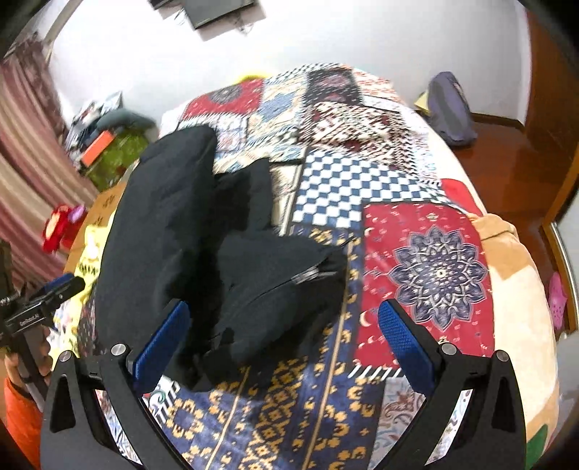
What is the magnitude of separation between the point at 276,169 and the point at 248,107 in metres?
0.335

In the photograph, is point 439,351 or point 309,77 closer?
point 439,351

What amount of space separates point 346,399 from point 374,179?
28.1 cm

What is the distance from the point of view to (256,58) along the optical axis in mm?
1013

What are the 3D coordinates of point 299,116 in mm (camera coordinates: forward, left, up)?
(419, -37, 254)

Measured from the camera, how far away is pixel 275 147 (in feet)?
1.189

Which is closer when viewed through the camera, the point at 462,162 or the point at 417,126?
the point at 417,126

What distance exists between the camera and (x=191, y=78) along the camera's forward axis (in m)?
1.106

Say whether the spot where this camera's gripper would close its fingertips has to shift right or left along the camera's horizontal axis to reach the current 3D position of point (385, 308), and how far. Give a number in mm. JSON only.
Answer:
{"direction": "right", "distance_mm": 53}

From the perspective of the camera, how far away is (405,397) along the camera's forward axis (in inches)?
5.57

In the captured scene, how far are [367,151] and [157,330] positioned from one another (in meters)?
0.425

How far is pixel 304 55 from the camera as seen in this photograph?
982 mm

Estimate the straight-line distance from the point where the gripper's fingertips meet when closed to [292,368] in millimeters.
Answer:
100

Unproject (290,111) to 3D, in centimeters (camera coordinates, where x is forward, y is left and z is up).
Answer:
(43.7, -1.9, 27.9)

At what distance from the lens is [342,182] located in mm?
301

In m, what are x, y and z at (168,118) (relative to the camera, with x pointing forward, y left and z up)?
(0.545, 0.343, 0.363)

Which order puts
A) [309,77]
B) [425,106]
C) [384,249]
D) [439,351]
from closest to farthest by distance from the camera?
[439,351] < [384,249] < [309,77] < [425,106]

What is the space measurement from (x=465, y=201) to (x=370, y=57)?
1203 mm

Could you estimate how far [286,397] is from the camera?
0.165 metres

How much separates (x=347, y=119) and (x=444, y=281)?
1.153ft

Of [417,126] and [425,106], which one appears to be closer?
[417,126]

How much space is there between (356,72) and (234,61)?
0.962 m

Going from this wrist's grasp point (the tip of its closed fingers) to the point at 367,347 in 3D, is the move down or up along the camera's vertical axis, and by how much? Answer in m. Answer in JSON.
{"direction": "down", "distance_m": 0.066}

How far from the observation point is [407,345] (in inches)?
3.02

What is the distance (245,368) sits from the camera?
18.8 centimetres

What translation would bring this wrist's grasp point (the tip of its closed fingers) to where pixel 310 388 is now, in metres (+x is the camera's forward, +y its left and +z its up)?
(0.038, -0.025, -0.100)

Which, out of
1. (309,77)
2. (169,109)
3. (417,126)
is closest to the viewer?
(417,126)
